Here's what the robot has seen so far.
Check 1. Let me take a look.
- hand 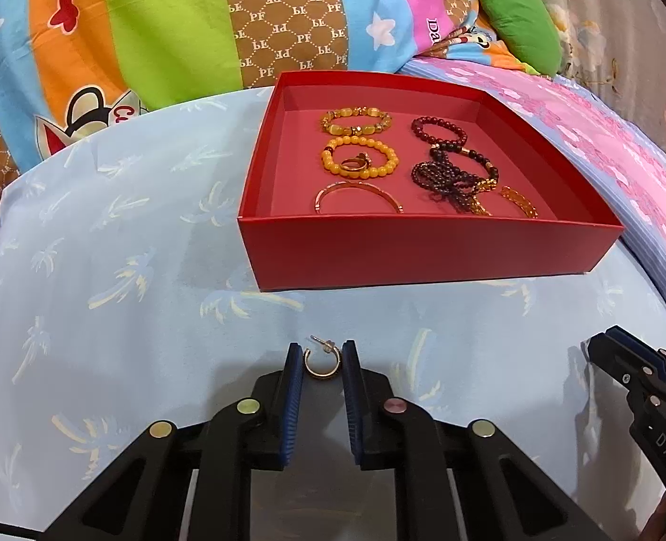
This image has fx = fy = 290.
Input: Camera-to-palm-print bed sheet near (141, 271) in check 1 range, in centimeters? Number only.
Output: 15.3
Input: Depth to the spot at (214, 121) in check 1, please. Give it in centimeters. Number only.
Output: 26.6
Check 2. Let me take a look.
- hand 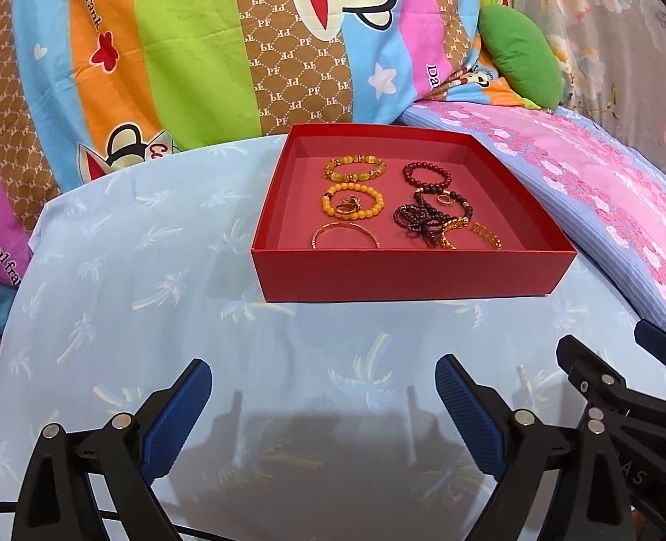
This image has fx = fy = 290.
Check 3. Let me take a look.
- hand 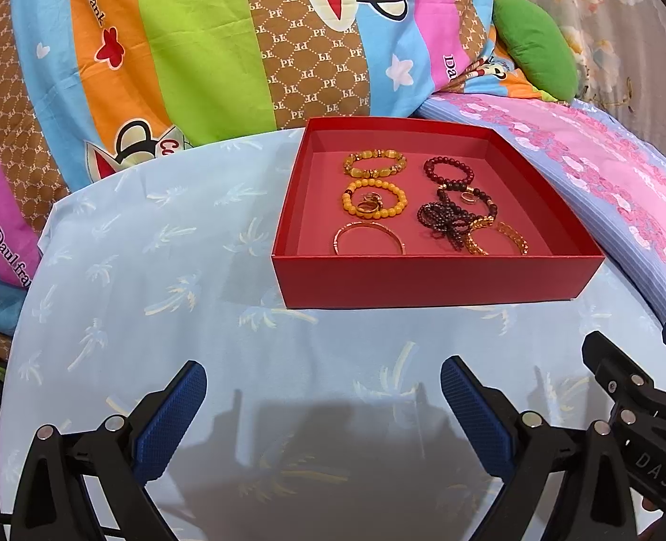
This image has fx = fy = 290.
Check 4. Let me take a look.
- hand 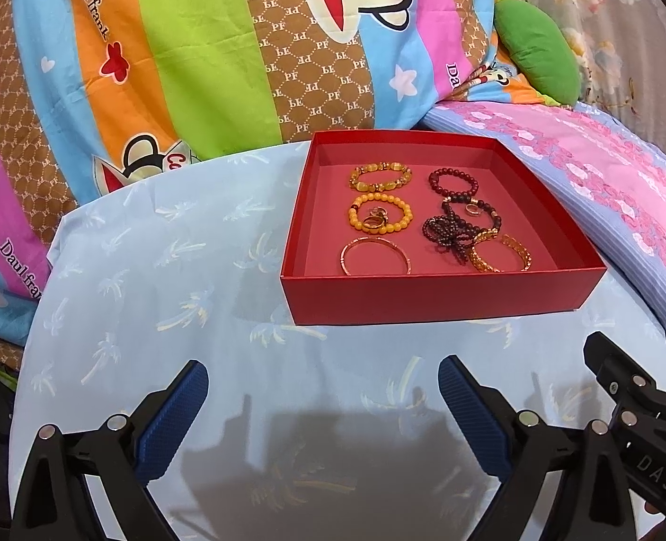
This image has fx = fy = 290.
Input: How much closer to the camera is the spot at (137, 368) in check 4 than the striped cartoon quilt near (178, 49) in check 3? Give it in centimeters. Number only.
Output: 7.1
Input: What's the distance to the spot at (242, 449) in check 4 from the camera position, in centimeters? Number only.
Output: 14.0
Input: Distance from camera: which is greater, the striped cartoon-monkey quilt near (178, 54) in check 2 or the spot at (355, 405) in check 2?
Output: striped cartoon-monkey quilt near (178, 54) in check 2
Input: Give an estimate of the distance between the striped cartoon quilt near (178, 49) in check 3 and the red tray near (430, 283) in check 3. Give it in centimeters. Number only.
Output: 38.8
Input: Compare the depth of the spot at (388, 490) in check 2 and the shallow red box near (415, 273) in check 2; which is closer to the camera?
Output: spot at (388, 490) in check 2
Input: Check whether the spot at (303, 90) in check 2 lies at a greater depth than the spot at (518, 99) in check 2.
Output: Nope
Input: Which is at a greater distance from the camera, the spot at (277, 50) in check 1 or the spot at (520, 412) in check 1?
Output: spot at (277, 50) in check 1
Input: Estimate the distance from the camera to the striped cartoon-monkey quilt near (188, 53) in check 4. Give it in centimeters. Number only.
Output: 25.9
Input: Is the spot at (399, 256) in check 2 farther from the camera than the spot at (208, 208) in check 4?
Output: Nope
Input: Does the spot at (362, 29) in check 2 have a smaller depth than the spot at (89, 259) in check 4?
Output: Nope
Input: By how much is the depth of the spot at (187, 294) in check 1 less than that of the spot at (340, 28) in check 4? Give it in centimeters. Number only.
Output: 15.5
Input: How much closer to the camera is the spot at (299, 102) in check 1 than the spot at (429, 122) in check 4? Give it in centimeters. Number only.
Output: 14.3
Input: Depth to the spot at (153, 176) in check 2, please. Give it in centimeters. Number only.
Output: 32.4
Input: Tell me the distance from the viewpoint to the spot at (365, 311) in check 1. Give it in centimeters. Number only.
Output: 14.1
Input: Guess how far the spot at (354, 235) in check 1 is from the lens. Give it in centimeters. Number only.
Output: 11.7
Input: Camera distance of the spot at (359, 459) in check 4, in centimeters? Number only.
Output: 13.5
